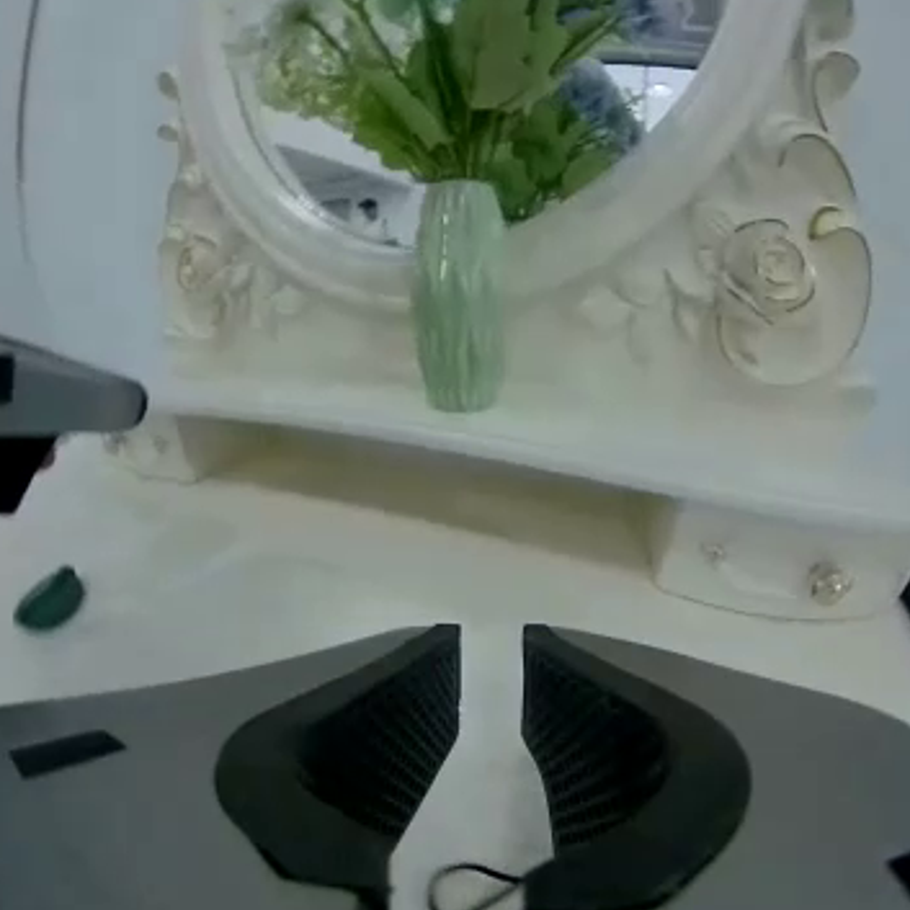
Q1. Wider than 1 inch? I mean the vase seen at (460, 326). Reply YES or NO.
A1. YES

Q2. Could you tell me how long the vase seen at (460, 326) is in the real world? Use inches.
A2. 4.9 inches

